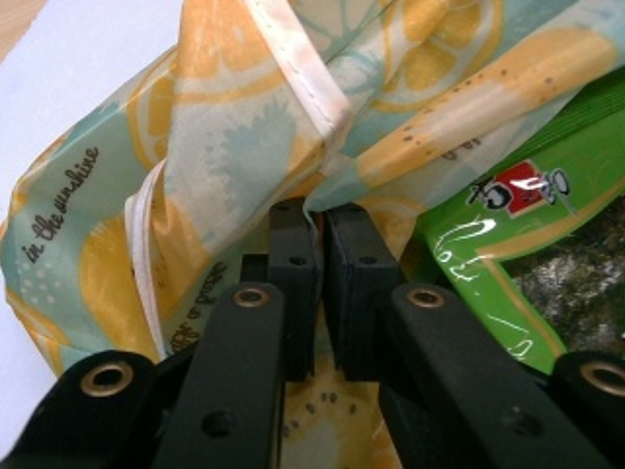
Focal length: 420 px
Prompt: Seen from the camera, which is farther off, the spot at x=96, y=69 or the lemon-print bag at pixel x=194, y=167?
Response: spot at x=96, y=69

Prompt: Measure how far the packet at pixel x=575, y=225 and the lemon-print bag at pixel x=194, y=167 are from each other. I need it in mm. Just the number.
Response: 86

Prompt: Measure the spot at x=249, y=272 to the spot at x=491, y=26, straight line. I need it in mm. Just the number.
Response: 80

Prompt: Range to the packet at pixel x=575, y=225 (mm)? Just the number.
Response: 101

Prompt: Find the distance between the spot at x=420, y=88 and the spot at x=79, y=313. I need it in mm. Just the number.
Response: 98

